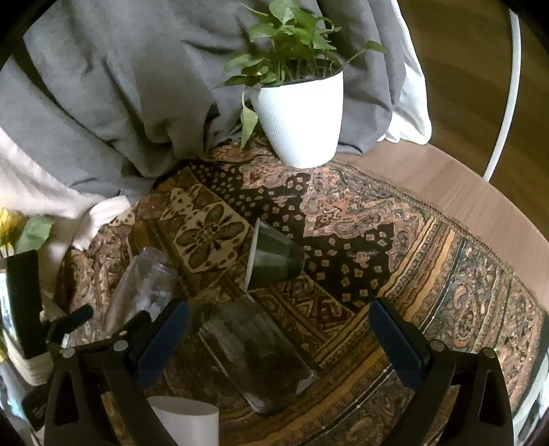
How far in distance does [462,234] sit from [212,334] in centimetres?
31.3

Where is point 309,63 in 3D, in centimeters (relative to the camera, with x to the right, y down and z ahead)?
(4.5, -20.9, 22.5)

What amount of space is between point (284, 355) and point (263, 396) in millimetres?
37

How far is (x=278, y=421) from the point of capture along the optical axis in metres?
0.137

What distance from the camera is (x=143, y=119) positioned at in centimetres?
26.0

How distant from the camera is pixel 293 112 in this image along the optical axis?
0.823 feet

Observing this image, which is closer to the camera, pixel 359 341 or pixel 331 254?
pixel 359 341

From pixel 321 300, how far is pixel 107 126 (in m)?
0.383

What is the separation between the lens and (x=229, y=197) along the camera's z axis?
13.52 inches

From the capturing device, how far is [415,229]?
23.0 cm

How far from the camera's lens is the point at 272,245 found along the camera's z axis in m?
0.202

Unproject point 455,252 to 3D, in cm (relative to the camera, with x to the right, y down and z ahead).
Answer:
(22.3, 3.2, 19.6)

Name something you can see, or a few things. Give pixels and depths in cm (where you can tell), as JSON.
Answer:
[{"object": "patterned cloth", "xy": [399, 241], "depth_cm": 22.8}, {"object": "clear square glass", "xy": [258, 350]}, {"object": "white ribbed pot", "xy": [300, 121], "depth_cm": 26.5}, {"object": "dark green cup", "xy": [275, 259], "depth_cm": 20.1}, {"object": "white cup", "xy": [187, 428]}]

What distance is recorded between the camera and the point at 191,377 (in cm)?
17.8

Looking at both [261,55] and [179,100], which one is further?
[179,100]

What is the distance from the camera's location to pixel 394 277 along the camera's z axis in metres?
0.203

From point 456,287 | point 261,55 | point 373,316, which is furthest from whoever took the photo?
point 261,55

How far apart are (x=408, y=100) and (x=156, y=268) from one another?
1.610ft
